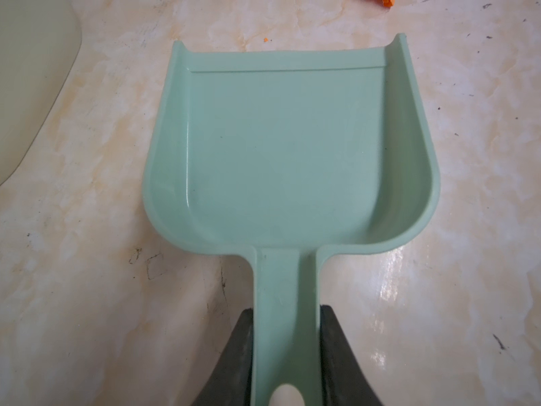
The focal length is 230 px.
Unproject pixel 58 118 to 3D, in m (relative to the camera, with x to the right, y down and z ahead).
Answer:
(-0.159, -0.060, 0.177)

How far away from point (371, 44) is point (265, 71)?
9.4 cm

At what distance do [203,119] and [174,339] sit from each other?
4.88 inches

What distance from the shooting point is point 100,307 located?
0.14 meters

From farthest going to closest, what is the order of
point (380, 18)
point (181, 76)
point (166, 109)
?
1. point (380, 18)
2. point (181, 76)
3. point (166, 109)

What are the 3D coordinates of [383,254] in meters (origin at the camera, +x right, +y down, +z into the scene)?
(0.070, 0.029, 0.137)

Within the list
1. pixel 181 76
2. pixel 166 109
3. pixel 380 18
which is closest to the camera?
pixel 166 109

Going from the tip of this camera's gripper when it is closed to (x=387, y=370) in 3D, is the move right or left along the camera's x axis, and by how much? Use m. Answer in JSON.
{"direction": "right", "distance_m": 0.060}

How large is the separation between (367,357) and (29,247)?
0.22m

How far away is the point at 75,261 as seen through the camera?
5.97 inches

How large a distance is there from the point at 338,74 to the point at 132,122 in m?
0.15

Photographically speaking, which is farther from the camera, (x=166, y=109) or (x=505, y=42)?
(x=505, y=42)

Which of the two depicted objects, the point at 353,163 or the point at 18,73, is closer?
the point at 353,163

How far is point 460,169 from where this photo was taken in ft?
0.47

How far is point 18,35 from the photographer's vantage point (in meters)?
0.15

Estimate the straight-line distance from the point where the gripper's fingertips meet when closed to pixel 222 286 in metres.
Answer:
0.06

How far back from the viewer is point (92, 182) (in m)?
0.16

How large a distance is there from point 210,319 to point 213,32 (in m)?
0.20

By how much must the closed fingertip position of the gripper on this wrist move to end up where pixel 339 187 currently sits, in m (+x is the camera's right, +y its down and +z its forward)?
(0.036, -0.056, 0.033)

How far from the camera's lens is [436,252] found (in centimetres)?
13.5

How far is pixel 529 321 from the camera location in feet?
0.41

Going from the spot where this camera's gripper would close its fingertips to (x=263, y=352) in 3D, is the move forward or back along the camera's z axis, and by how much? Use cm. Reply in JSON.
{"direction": "back", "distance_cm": 2.2}

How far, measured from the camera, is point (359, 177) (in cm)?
12.9

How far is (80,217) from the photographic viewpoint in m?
0.16

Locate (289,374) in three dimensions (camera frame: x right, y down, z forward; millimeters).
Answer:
(6, 49, 72)

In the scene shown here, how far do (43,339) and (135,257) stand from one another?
0.209ft
